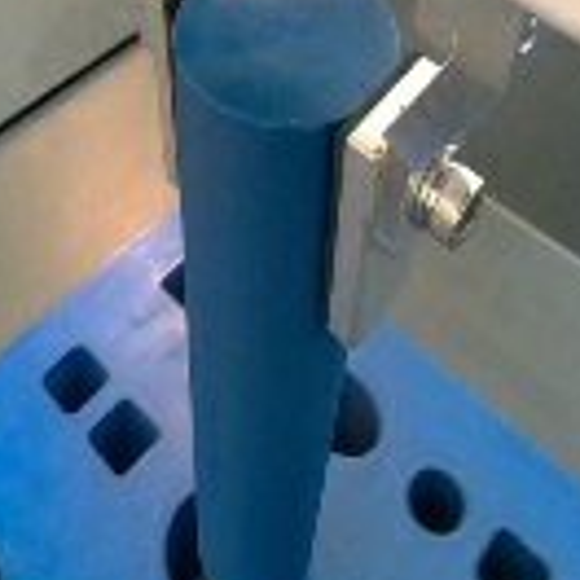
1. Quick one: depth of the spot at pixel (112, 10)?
It's 503 mm away.
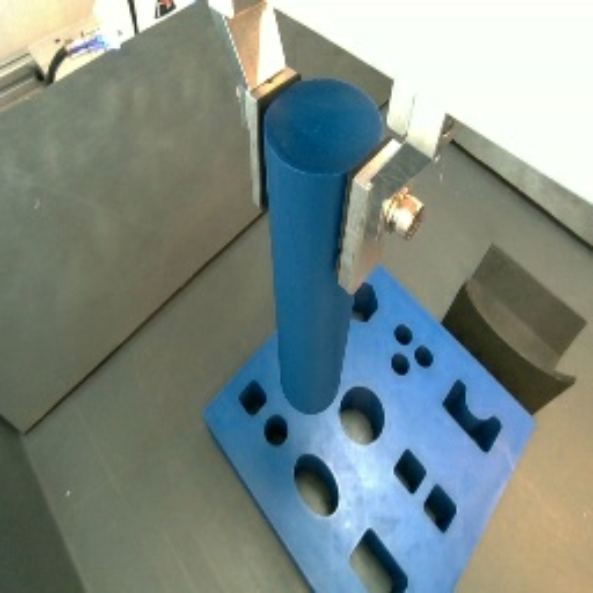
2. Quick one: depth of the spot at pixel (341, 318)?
It's 166 mm away.
